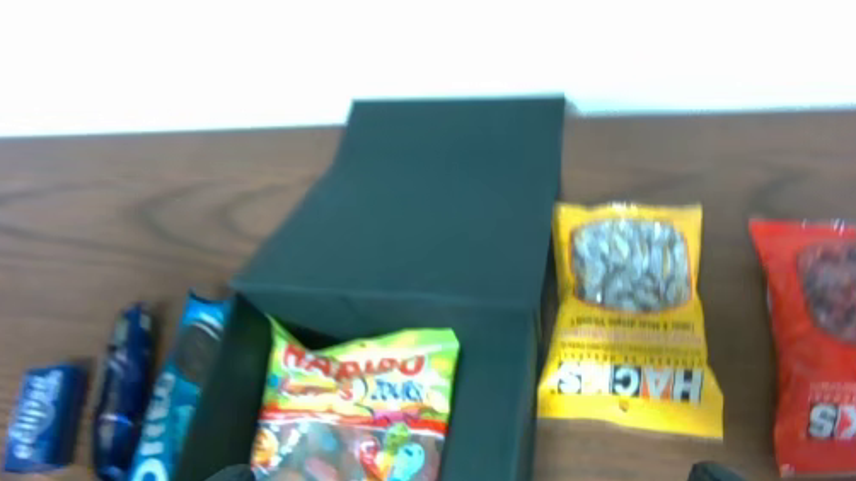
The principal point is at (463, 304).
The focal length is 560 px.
[request] With axes x right, y down, z forward, give the vector in meters that goes from the camera to the yellow packet.
[reply] (0.105, 0.046, 0.350)
